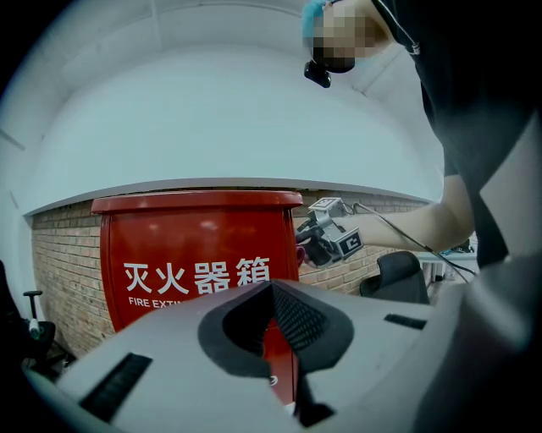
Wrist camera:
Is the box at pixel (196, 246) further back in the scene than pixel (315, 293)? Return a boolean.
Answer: True
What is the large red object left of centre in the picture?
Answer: a fire extinguisher box
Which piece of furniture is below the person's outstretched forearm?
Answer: a black chair
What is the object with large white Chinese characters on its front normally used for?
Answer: It is used to store fire extinguishers so they are ready in an emergency.
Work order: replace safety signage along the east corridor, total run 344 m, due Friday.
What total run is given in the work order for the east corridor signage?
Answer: 344 m
